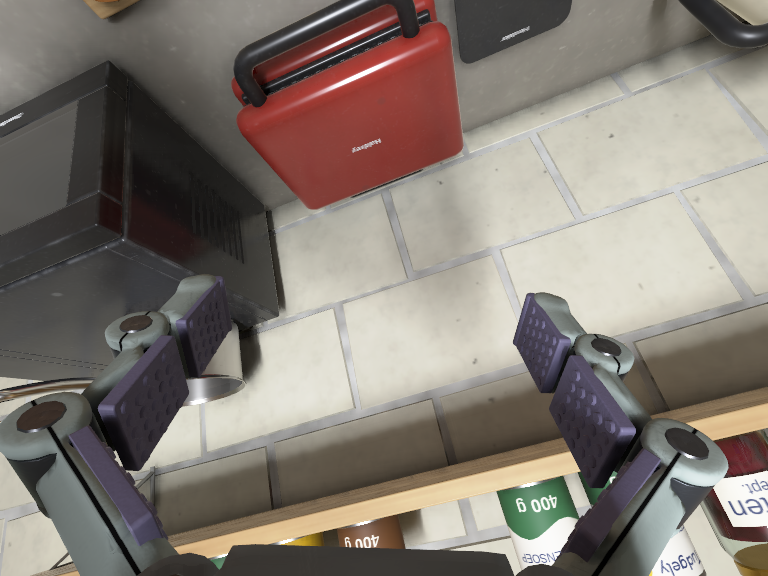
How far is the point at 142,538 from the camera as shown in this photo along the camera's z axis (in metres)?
0.062

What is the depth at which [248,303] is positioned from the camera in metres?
0.618

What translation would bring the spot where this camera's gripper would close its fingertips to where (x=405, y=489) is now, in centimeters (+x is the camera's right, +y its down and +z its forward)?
(2.6, 21.1, 27.1)

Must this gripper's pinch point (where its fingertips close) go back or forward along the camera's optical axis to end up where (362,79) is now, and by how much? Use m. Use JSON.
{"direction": "forward", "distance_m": 0.333}

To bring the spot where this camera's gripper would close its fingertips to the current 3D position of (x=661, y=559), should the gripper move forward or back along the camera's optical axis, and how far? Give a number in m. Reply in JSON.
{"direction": "forward", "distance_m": 0.208}

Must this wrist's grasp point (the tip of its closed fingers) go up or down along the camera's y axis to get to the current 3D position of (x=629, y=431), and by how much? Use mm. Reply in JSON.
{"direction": "down", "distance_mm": 24}

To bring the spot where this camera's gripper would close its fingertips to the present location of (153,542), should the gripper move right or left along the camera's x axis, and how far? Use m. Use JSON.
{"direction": "left", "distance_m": 0.036}

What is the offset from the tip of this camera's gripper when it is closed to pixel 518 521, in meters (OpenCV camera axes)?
(0.142, 0.233, 0.251)

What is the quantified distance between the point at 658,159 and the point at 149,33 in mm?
788

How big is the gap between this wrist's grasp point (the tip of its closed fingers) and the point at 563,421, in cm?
7.0

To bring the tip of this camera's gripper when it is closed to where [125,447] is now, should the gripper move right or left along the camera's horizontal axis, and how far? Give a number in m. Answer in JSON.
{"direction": "left", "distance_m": 0.056}

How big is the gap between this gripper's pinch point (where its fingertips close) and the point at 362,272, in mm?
593

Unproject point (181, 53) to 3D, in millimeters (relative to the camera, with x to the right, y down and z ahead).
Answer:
(-271, -313, 507)

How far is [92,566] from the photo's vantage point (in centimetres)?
6.1

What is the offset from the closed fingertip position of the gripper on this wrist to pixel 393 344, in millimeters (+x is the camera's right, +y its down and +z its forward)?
(20, 92, 529)

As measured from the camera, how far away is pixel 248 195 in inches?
29.07

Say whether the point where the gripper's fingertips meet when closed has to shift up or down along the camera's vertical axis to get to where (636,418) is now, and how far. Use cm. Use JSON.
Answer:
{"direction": "down", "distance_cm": 2.3}

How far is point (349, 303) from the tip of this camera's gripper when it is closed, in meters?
0.583

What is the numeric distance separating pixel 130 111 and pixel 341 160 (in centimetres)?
28.0

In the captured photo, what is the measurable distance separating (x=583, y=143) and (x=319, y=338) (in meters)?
0.604
